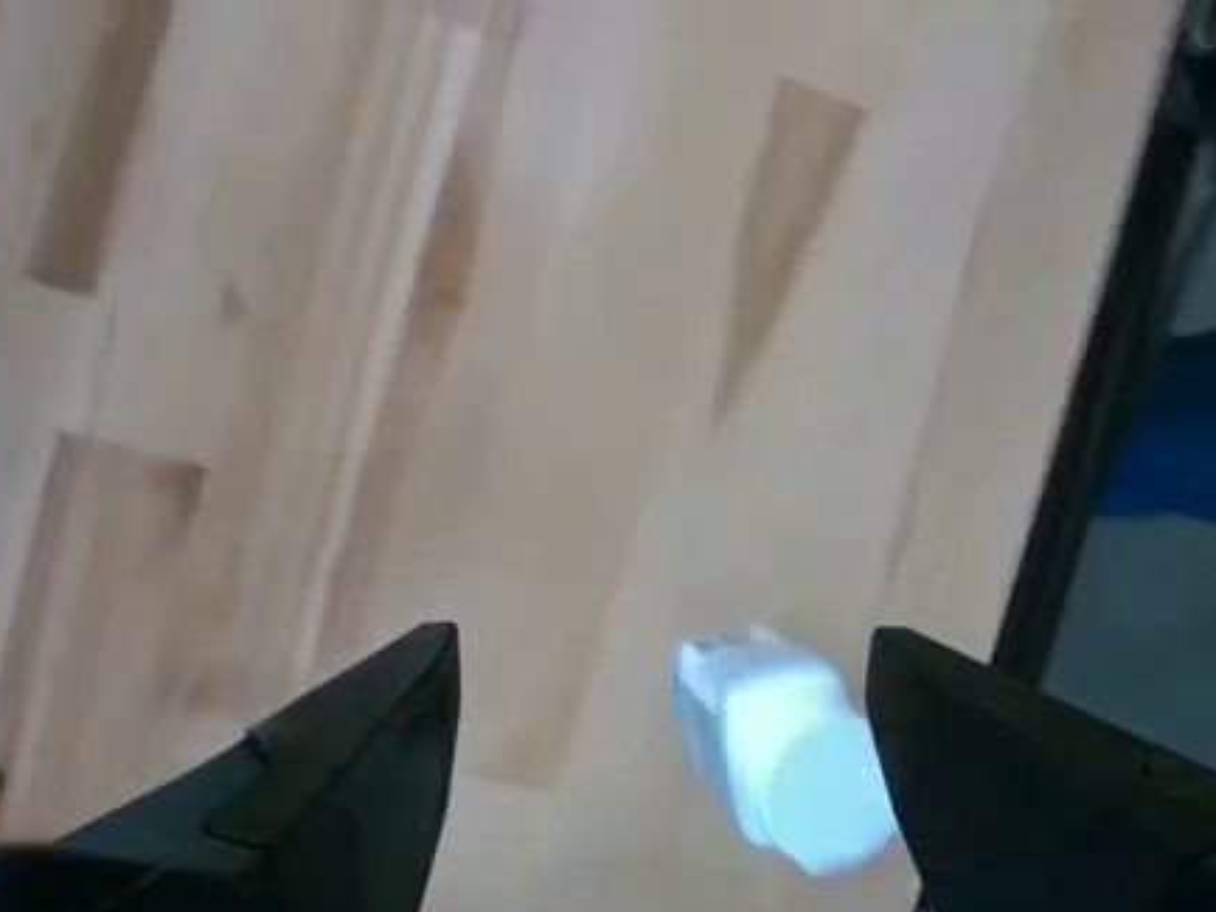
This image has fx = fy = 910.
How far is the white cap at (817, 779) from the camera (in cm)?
24.1
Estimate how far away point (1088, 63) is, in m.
0.31
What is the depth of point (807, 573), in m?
0.32
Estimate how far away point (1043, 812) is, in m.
0.07
